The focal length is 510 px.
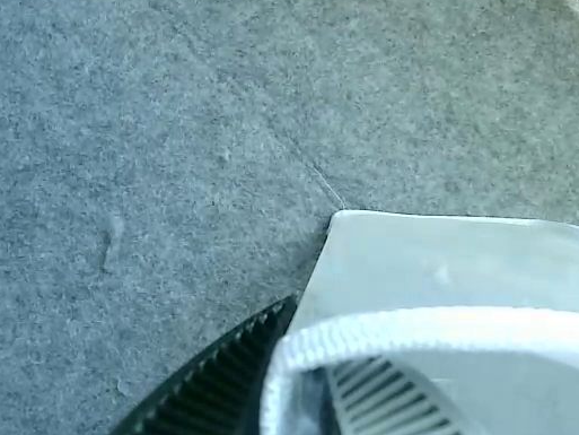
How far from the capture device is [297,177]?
0.929ft

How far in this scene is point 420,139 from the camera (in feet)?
0.964

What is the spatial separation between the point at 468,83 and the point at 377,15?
6.7cm

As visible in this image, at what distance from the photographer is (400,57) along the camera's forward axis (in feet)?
0.988

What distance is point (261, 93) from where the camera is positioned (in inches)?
11.39

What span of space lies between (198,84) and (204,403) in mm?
223

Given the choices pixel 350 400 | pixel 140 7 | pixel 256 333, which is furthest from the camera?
pixel 140 7

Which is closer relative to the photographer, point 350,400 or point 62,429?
point 350,400

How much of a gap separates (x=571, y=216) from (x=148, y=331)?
9.75 inches

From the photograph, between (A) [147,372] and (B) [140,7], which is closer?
(A) [147,372]

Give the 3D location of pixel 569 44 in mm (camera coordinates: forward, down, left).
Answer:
(313, -107, -174)

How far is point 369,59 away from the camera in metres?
0.299

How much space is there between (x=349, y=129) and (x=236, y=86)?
0.067 m

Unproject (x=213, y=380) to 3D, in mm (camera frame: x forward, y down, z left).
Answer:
(101, 32, 15)

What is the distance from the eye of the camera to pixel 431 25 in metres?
0.306

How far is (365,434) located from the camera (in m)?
0.083

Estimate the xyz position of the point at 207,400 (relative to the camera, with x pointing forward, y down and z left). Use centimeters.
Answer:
(9.5, 3.4, 1.5)

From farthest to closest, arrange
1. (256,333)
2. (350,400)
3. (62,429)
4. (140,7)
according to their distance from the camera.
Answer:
(140,7) > (62,429) > (256,333) > (350,400)

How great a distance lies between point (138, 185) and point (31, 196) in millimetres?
52

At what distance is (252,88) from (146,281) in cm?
12.0

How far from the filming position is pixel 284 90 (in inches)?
11.45

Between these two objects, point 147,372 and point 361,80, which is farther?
point 361,80

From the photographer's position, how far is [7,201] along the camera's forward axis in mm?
266
